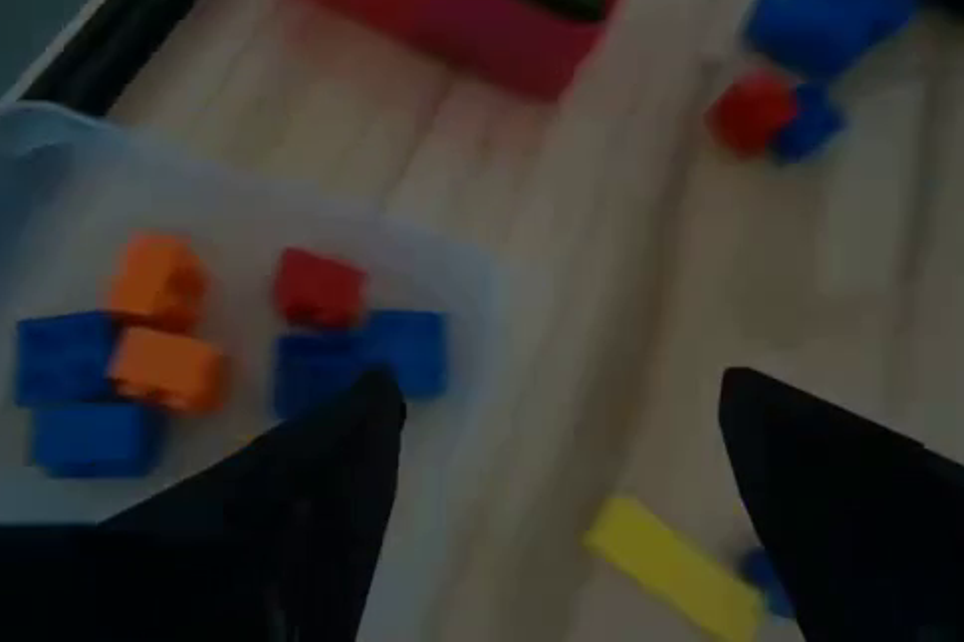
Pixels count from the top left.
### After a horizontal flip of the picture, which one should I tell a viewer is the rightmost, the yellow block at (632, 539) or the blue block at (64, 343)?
the blue block

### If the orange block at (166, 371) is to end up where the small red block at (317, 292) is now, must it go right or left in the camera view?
right

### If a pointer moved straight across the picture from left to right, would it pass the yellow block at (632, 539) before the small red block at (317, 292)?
no

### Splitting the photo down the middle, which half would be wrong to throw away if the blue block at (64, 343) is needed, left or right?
left

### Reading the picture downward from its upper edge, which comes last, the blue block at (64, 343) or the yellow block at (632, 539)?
the yellow block

